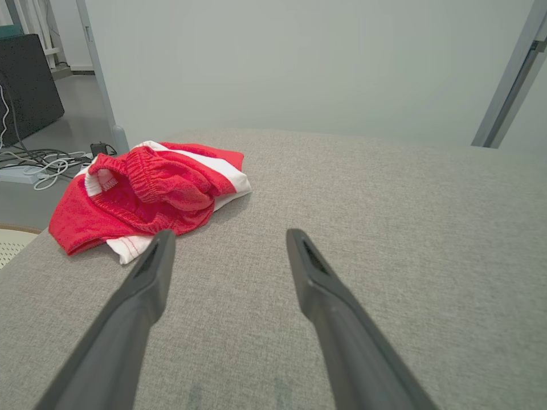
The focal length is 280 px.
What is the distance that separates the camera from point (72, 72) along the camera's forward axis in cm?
243.5

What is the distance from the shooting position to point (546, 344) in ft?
0.581

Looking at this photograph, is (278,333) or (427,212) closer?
(278,333)

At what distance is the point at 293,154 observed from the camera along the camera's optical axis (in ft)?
1.248

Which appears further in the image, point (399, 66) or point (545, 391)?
point (399, 66)

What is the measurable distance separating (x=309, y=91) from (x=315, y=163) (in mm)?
409

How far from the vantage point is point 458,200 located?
0.293 m

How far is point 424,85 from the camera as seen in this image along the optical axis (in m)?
0.663

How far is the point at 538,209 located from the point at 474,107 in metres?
0.490

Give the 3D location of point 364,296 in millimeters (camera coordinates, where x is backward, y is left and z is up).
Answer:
(-198, -62, -63)

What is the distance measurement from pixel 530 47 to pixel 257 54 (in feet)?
1.815

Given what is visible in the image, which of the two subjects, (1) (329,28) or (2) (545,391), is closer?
(2) (545,391)

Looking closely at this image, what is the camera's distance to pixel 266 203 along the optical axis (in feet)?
0.917

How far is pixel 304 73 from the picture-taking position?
2.232 ft

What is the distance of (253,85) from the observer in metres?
0.710

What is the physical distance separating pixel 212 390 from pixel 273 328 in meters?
0.051

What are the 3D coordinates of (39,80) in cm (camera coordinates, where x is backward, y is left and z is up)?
(-122.2, 112.7, 61.3)
